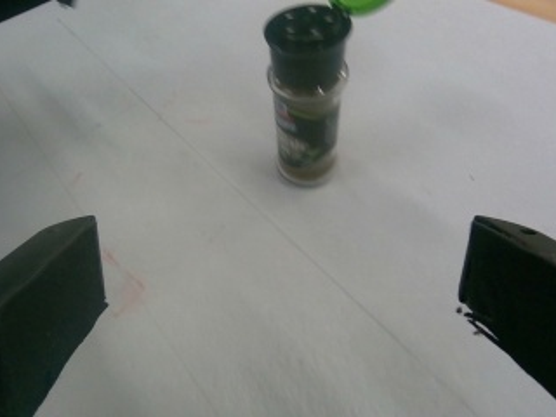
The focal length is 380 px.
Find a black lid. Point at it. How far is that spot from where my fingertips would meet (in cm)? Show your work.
Where the fingertips would meet: at (276, 230), depth: about 11.2 cm
Black lid: at (306, 30), depth: about 17.2 cm
Ahead = object depth - fingertip depth = 17.2 - 11.2 = 6.0 cm
Right of the fingertips: about 1.9 cm
Down from the fingertips: about -8.8 cm
Distance = sqrt(ahead^2 + right^2 + down^2) = sqrt(6.0^2 + 1.9^2 + (-8.8)^2) = 10.8 cm
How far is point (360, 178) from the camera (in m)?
0.253
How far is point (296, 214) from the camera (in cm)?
24.3
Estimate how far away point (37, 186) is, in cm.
28.4
